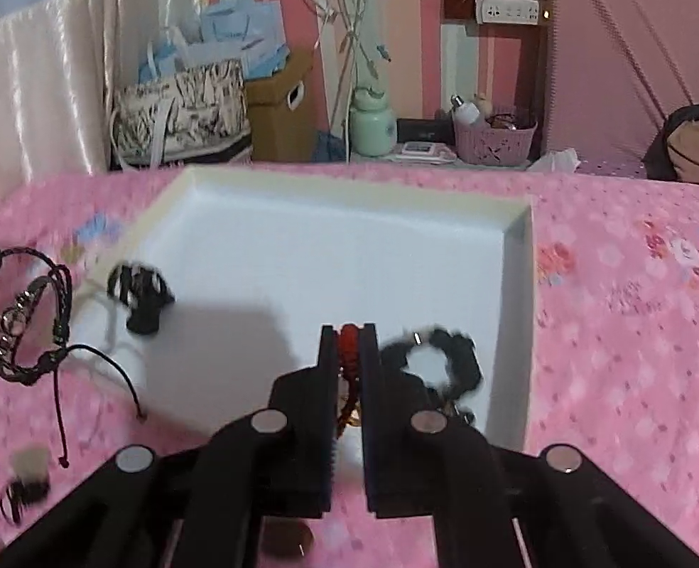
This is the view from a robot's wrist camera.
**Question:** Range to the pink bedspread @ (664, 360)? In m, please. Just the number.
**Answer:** 0.245

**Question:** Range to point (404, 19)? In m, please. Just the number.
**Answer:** 0.854

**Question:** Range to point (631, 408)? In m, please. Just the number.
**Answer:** 0.231

